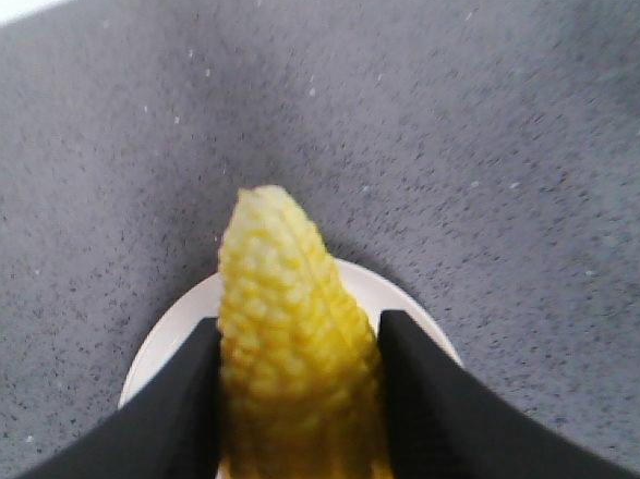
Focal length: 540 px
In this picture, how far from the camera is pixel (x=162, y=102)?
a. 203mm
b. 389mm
b. 389mm
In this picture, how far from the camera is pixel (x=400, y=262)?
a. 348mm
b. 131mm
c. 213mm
a. 348mm
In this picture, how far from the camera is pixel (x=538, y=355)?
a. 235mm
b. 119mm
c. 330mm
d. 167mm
c. 330mm
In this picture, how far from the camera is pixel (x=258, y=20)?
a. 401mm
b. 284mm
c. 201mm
a. 401mm
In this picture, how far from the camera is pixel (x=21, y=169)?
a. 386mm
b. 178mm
a. 386mm
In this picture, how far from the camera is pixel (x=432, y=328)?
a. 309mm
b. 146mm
a. 309mm
